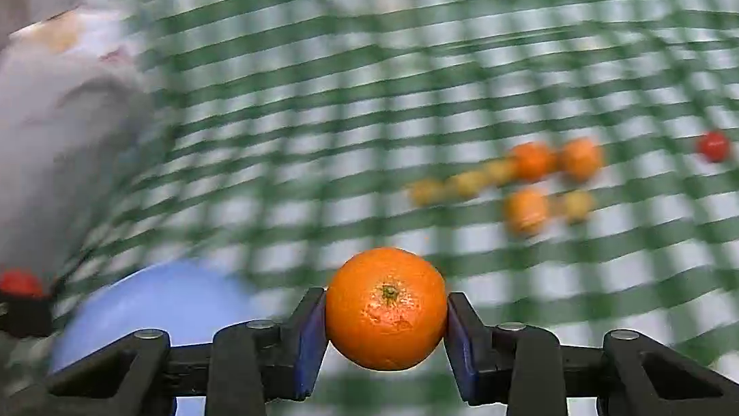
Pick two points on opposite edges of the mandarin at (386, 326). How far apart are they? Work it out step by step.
Physical size ~ 3.3 cm
Edges: (386, 247), (386, 371)
Apparent size = 371 - 247 = 124 px
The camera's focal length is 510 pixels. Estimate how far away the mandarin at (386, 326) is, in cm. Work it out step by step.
Distance = focal length * physical size / apparent size = 510 * 3.3 / 124 = 13.6 cm
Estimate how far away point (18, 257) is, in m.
0.416
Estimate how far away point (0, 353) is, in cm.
36.8
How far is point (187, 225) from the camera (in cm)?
49.7
